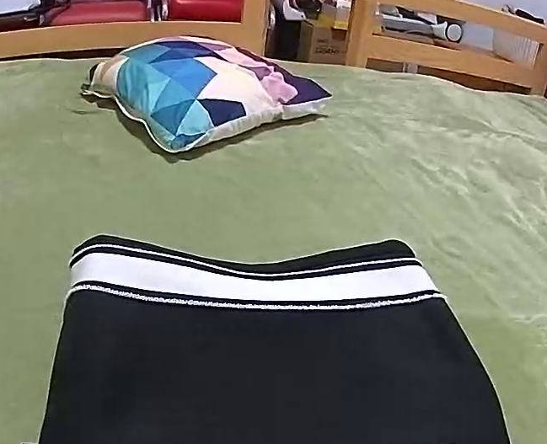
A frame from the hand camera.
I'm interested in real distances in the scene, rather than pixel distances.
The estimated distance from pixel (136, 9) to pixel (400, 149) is 131 cm.
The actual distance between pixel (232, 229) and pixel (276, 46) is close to 163 cm.
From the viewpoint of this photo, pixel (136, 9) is 178 cm away.
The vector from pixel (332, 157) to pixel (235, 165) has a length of 17 cm.
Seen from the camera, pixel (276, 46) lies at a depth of 205 cm.
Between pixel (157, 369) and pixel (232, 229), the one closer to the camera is pixel (157, 369).
